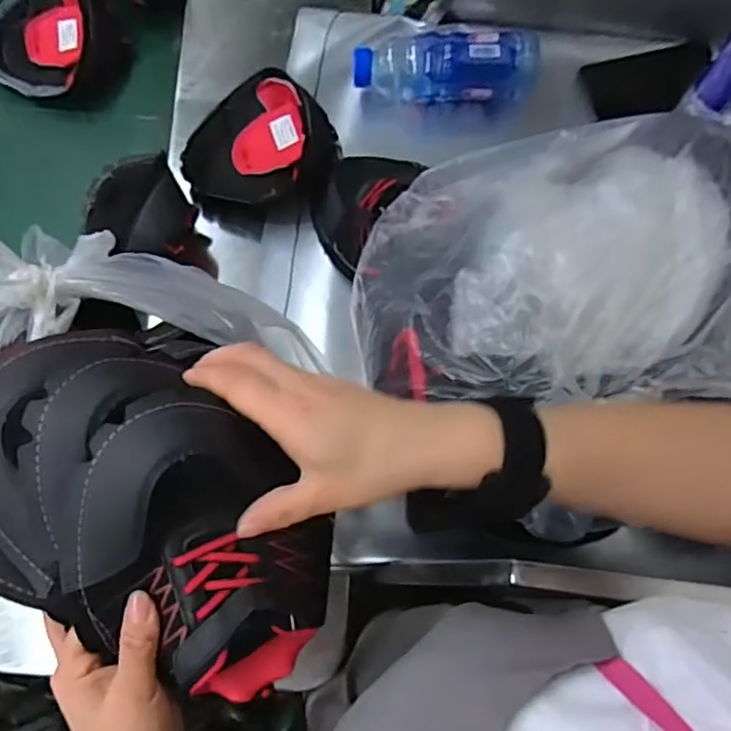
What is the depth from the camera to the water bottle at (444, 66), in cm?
73.0
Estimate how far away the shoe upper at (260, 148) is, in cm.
72.9
